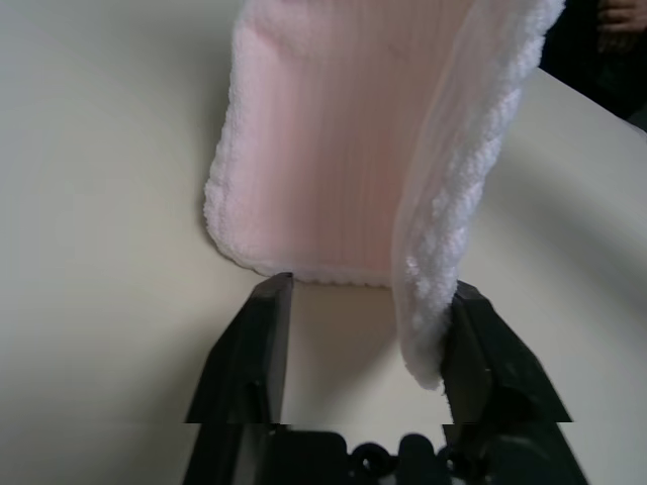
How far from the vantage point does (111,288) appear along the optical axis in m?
0.150

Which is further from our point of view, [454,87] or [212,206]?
[212,206]

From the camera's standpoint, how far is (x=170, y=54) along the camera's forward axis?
26.4 cm

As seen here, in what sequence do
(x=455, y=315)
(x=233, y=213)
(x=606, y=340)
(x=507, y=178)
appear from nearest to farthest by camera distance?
(x=455, y=315) → (x=233, y=213) → (x=606, y=340) → (x=507, y=178)

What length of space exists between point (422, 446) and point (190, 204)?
0.160 m

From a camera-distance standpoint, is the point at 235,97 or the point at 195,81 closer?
the point at 235,97

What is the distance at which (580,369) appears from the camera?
0.727ft

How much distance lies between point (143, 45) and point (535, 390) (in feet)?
0.957

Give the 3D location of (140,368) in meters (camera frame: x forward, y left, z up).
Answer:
(0.137, 0.064, -0.042)

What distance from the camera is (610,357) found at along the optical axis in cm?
23.8

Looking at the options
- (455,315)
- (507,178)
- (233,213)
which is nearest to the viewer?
(455,315)

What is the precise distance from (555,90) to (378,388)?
0.588 meters

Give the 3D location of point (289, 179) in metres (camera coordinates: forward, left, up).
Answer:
(0.179, 0.016, 0.030)

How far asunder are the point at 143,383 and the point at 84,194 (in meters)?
0.090

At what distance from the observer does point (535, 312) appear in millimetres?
238

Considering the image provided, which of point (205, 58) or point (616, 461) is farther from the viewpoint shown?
point (205, 58)

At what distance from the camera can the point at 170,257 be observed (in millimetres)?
168

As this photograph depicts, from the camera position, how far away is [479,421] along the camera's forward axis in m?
0.077

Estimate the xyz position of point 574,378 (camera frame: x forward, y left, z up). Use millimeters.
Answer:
(215, -136, -71)

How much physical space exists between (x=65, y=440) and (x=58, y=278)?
5.8 centimetres

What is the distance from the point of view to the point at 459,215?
90 mm

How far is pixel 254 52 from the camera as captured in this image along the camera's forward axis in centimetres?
16.9

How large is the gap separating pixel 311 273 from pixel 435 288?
82 mm
